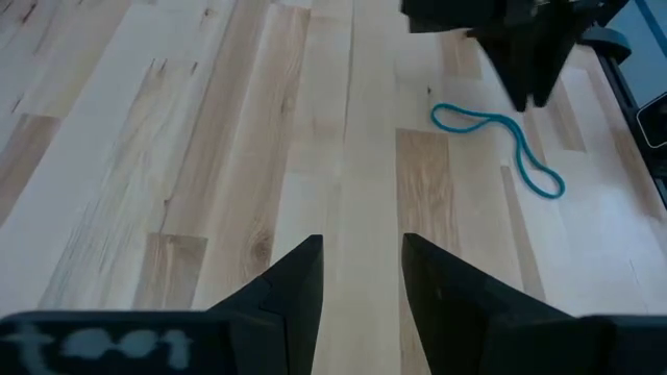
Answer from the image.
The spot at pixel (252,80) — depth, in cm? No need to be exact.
~30 cm
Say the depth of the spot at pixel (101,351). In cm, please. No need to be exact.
~4 cm
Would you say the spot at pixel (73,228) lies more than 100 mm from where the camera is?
yes
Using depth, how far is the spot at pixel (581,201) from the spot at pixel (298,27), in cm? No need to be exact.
~30 cm
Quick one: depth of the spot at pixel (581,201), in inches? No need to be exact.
~11 in
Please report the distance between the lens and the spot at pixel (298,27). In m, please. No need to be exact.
~0.34 m
